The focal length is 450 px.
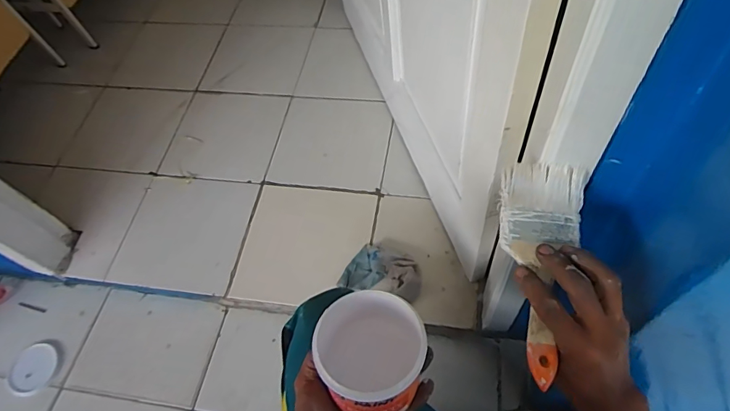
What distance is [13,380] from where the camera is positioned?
1.07 metres

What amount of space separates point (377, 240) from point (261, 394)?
0.42m

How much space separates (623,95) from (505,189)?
0.14m

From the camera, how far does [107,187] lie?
4.208 feet

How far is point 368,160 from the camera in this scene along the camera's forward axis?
3.892 feet

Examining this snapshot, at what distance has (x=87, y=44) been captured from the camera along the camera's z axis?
5.450 ft

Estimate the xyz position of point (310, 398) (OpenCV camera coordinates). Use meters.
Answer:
(-0.060, 0.213, 0.501)

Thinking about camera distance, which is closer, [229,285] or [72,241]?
[229,285]

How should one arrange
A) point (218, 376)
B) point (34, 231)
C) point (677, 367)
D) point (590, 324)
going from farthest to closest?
point (34, 231) > point (218, 376) > point (677, 367) > point (590, 324)

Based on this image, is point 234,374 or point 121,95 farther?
point 121,95

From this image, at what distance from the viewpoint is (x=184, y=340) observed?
1.04 m

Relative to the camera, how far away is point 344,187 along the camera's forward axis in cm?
116.6

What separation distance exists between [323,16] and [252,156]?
0.59 m

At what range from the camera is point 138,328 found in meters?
1.08

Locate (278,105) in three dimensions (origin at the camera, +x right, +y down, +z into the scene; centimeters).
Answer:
(-24.8, -28.8, 131.4)

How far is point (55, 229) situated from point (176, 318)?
0.39m

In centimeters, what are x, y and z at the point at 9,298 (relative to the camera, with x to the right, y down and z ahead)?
(-93.2, 24.4, 121.1)

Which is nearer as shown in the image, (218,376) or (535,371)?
(535,371)

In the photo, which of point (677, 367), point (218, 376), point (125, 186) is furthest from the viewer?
point (125, 186)

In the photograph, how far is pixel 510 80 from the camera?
48.1 cm

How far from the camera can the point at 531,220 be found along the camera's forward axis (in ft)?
1.43

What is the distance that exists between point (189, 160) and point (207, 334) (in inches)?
19.13

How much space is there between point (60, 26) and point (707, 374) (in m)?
2.13
